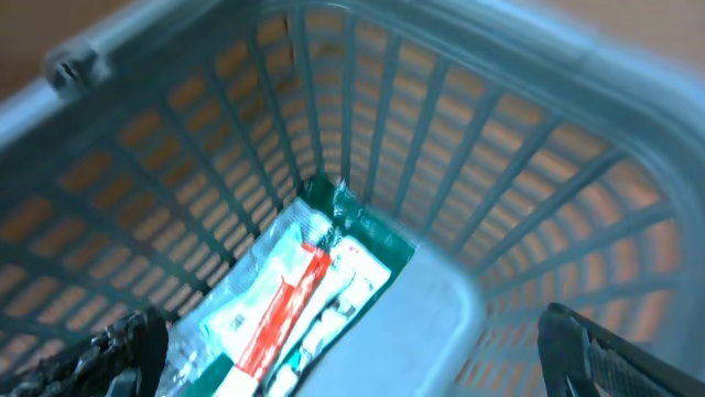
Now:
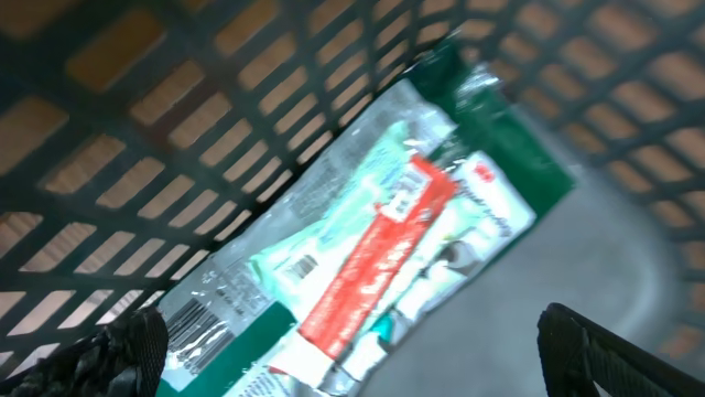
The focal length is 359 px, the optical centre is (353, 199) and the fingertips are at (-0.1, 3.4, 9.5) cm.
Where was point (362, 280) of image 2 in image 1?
[274, 325]
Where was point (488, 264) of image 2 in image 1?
[362, 308]
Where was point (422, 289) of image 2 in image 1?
[319, 330]
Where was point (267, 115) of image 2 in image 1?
[206, 228]
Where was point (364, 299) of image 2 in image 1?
[276, 338]
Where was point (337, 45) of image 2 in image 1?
[245, 187]
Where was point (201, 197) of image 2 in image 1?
[167, 281]
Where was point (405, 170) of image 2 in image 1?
[298, 252]
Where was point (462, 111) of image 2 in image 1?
[337, 213]
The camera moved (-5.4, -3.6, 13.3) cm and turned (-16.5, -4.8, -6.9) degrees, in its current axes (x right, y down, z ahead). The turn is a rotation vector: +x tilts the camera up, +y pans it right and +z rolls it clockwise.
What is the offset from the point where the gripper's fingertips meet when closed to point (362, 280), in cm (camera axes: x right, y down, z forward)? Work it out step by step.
Same point in image 1: (274, 325)
Lens distortion: small
Without the rotation = (274, 325) rotated by (16.5, 4.8, 6.9) degrees = (301, 208)
Parallax in y = 208 - 280 = -72 px
Pixels from centre = 208 - 199 = 9 px
Depth = (focal length * move down - pixels from centre * move ahead) / parallax = (359 * (-3.6) - 9 * 13.3) / (-72) = (-1292.4 - 119.7) / (-72) = -1412.1 / (-72) = 19.6 cm
Right of the camera = (x - centre x) * depth / focal length = (362 - 353) * 19.6 / 359 = 0.5 cm
Down from the camera = (y - centre y) * depth / focal length = (280 - 199) * 19.6 / 359 = 4.4 cm
Offset = (right, down, depth) - fingertips = (0.5, 4.4, 19.6) - (-0.1, 3.4, 9.5) = (0.6, 1.0, 10.1) cm
Between the fingers? no
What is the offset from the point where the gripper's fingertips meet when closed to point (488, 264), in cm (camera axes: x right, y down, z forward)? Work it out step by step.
Same point in image 1: (362, 308)
Lens distortion: small
Without the rotation = (362, 308) rotated by (16.5, 4.8, 6.9) degrees = (385, 204)
Parallax in x = 385 - 488 = -103 px
Pixels from centre = 385 - 353 = 32 px
Depth = (focal length * move right - pixels from centre * move ahead) / parallax = (359 * (-5.4) - 32 * 13.3) / (-103) = (-1938.6 - 425.6) / (-103) = -2364.2 / (-103) = 23.0 cm
Right of the camera = (x - centre x) * depth / focal length = (488 - 353) * 23.0 / 359 = 8.6 cm
Down from the camera = (y - centre y) * depth / focal length = (264 - 199) * 23.0 / 359 = 4.2 cm
Offset = (right, down, depth) - fingertips = (8.6, 4.2, 23.0) - (-0.1, 3.4, 9.5) = (8.7, 0.8, 13.5) cm
Between the fingers? no
